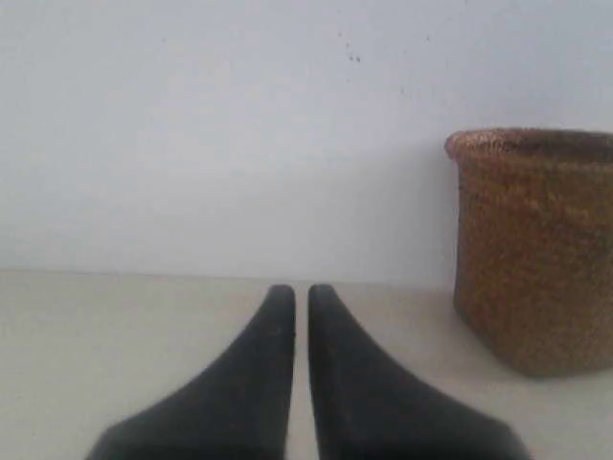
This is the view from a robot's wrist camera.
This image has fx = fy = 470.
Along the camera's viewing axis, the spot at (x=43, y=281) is 0.709 meters out.
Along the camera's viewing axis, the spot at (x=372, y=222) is 0.696 meters out.
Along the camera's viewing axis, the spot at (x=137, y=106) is 0.658 meters out.
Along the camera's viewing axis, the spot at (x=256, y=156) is 0.673 meters out.
